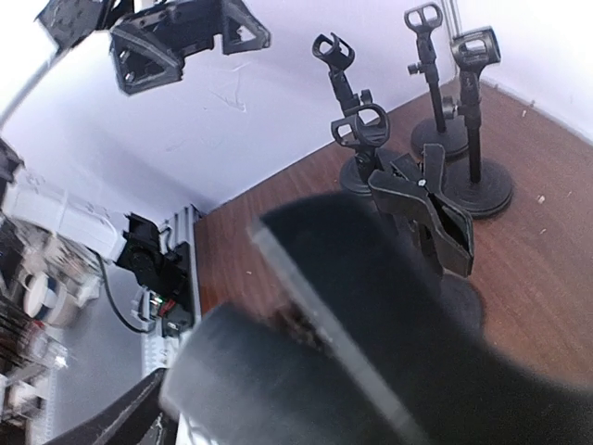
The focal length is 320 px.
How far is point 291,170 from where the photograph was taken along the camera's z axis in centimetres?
61.5

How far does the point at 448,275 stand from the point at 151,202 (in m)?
0.61

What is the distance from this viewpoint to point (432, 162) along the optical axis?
0.17 meters

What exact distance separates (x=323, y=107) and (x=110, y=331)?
0.64 meters

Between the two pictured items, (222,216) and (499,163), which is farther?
(222,216)

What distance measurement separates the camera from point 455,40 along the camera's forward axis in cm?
25.6

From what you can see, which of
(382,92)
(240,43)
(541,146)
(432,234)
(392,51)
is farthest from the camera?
(382,92)

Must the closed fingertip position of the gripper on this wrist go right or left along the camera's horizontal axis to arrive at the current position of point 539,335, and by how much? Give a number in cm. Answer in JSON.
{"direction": "right", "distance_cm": 25.5}

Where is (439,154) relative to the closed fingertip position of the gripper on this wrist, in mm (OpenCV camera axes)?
(79, -93, 76)

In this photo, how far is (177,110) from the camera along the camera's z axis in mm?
551

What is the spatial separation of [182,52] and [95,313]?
61.0 centimetres

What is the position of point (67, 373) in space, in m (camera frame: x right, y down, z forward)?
(-0.519, 0.339, 0.505)

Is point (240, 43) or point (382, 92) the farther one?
point (382, 92)

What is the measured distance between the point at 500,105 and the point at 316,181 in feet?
1.29

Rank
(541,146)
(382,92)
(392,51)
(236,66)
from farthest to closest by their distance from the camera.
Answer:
(382,92)
(392,51)
(236,66)
(541,146)

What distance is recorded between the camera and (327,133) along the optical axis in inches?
26.47

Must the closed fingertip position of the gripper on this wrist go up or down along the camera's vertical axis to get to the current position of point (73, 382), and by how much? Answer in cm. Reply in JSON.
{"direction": "down", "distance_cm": 28.6}

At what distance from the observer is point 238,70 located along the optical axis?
537 mm

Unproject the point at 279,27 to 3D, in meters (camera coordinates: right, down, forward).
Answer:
(-0.040, -0.353, 0.501)

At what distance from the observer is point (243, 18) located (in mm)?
243

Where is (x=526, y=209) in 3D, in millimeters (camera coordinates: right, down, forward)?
(305, -14, 349)

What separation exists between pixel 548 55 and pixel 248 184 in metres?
0.68

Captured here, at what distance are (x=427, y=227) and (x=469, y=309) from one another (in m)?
0.20

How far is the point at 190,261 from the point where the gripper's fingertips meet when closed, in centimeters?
51.0

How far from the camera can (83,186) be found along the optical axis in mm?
576

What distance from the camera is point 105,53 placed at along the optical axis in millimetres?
435

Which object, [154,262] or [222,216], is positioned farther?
[222,216]
